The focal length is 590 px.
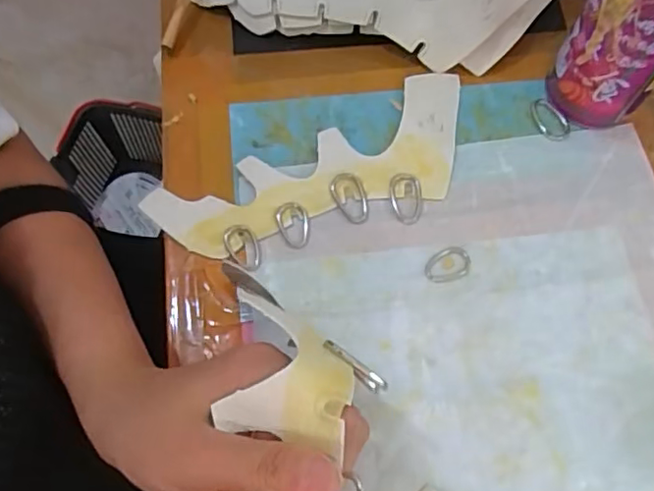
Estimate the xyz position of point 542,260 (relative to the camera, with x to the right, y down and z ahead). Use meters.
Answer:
(0.134, 0.009, 0.365)

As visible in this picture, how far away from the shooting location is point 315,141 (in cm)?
39.9

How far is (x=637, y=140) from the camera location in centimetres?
40.3

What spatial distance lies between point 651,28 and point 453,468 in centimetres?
26.2

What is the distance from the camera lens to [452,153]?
15.21 inches

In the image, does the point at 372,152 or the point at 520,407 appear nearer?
the point at 520,407

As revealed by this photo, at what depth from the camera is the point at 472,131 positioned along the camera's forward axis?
401mm

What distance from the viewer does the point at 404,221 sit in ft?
1.236

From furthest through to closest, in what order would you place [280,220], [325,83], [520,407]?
[325,83]
[280,220]
[520,407]

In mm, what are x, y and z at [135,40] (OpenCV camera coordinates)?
(-430, -459, 1319)

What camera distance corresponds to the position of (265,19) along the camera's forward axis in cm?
42.8

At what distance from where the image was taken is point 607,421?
327mm

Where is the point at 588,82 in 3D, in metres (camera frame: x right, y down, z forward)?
(0.165, -0.103, 0.372)

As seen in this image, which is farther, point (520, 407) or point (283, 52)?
point (283, 52)

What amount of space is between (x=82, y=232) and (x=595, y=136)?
339mm

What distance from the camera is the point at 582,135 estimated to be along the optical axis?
0.405m

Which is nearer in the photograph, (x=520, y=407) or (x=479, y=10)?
(x=520, y=407)

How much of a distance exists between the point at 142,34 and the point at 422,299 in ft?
3.901

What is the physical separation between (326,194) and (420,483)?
18.0cm

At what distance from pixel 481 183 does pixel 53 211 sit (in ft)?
0.866

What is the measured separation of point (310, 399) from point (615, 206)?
263 millimetres

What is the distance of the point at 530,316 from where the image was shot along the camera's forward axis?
351 mm

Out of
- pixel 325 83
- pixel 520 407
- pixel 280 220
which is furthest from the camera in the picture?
pixel 325 83
